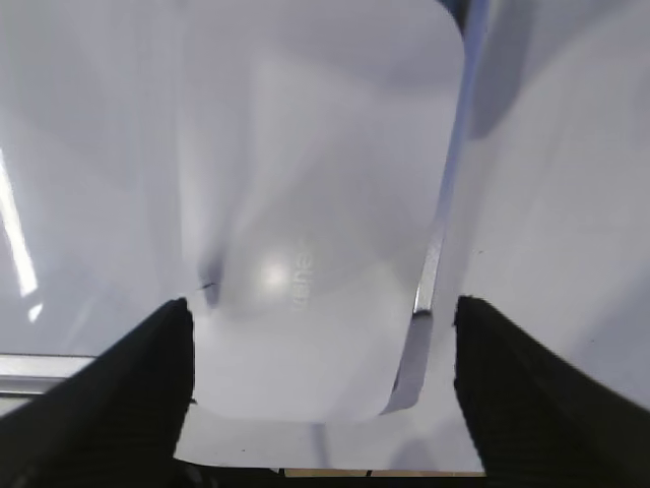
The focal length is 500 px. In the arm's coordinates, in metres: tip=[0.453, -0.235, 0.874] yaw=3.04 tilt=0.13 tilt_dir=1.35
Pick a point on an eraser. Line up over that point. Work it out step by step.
Eraser: pixel (325, 203)
Going straight down, the gripper lands at: (322, 291)
Offset right in the image: about 0.000 m
Offset up in the image: about 0.026 m
Image right, in the arm's axes = (cos(yaw), sin(yaw)) = (cos(3.04), sin(3.04)) = (-0.995, 0.101)
Image up, in the arm's axes = (-sin(yaw), cos(yaw)) = (-0.101, -0.995)
Move = offset right * image right + offset up * image up = 0.000 * (-0.995, 0.101) + 0.026 * (-0.101, -0.995) = (-0.003, -0.026) m
Target = tip + move = (0.453, -0.235) + (-0.003, -0.026) = (0.450, -0.261) m
Length of the move = sqrt((-0.003)^2 + (-0.026)^2) = 0.026 m
Lined up before moving (within 0.02 m)? 0.026 >= 0.02, so no
